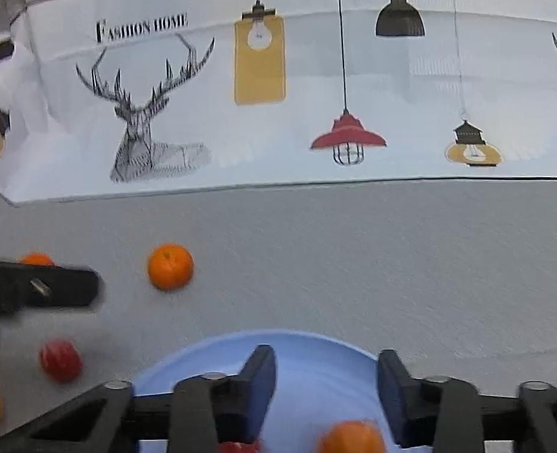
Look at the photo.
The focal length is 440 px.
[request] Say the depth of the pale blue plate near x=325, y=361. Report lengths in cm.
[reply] The camera is 26.3 cm from the pale blue plate near x=325, y=361.
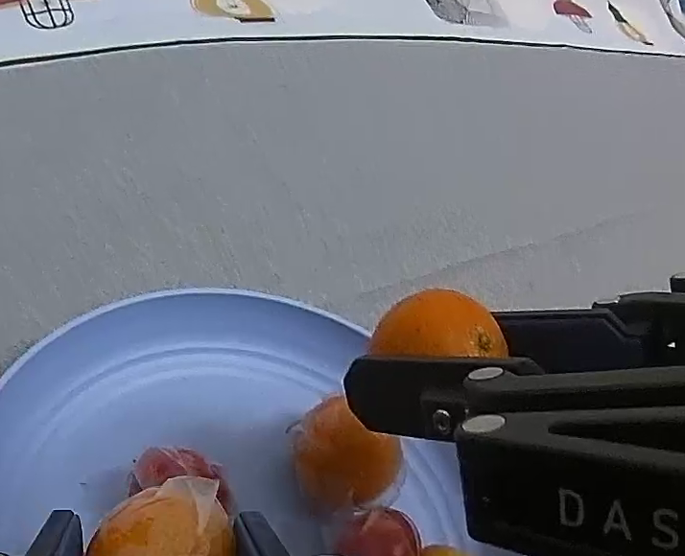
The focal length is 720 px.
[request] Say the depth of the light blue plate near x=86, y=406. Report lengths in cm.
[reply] The camera is 23.4 cm from the light blue plate near x=86, y=406.
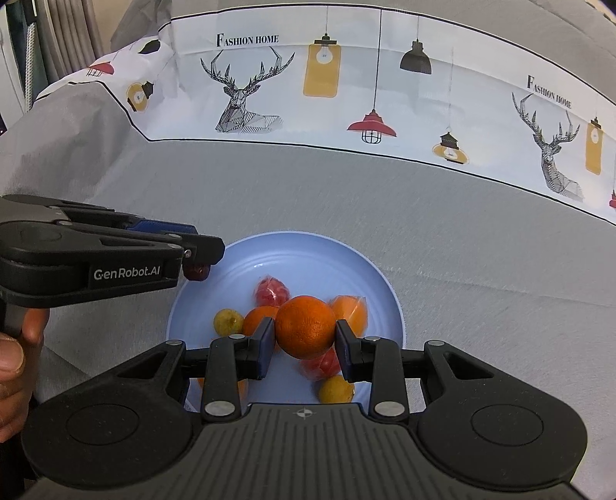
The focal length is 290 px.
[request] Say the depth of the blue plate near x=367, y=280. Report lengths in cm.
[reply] The camera is 26.3 cm from the blue plate near x=367, y=280.
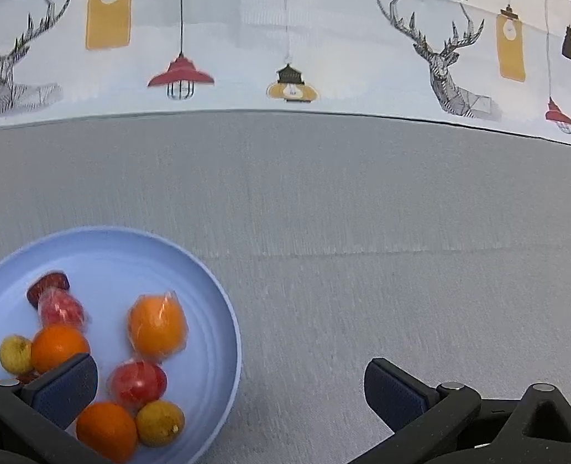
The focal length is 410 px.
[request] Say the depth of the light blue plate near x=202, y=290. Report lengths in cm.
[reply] The camera is 27.2 cm from the light blue plate near x=202, y=290.
